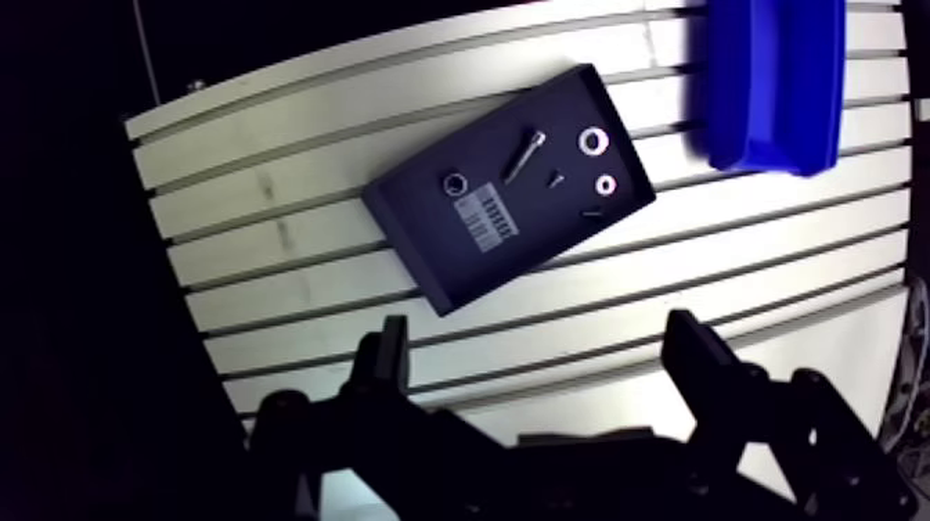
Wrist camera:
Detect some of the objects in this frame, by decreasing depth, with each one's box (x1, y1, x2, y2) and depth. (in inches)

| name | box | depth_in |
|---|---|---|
| black tray | [363, 65, 655, 316] | 17.1 |
| metal washer | [595, 173, 617, 197] | 17.0 |
| metal washer | [577, 126, 609, 157] | 16.3 |
| blue plastic bin | [707, 0, 846, 176] | 15.6 |

